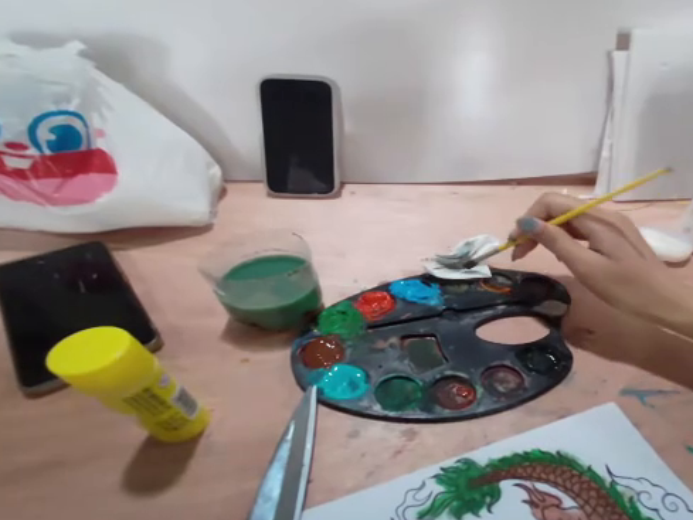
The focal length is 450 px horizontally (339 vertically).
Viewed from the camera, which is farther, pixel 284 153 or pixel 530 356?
pixel 284 153

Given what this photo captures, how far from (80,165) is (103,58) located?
16.9 cm

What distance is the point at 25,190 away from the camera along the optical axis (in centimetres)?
41.3

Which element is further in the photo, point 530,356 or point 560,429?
point 530,356

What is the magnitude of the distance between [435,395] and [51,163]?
1.203 feet

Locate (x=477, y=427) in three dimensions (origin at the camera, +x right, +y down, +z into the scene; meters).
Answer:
(0.081, 0.135, 0.267)

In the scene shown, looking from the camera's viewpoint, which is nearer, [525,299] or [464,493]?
[464,493]

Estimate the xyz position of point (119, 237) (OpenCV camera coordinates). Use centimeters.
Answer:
(-20.1, -3.0, 47.4)

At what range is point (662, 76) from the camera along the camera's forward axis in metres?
0.391

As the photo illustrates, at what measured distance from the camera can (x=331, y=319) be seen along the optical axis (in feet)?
1.135

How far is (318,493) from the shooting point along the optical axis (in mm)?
252

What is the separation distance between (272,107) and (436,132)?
0.551 ft

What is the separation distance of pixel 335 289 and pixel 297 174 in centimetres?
18.8

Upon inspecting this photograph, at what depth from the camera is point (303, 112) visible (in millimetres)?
458

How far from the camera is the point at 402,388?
29.2 centimetres

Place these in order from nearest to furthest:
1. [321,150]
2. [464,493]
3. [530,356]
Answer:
[464,493], [530,356], [321,150]

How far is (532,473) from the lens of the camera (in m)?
0.239

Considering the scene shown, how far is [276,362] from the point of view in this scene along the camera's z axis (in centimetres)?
32.6

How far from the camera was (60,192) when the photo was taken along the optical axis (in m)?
0.415

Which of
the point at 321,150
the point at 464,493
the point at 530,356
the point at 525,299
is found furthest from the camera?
the point at 321,150

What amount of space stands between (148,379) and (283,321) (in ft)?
0.380

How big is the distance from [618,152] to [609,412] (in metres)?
0.361

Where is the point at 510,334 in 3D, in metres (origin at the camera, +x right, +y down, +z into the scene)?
(0.122, 0.073, 0.314)
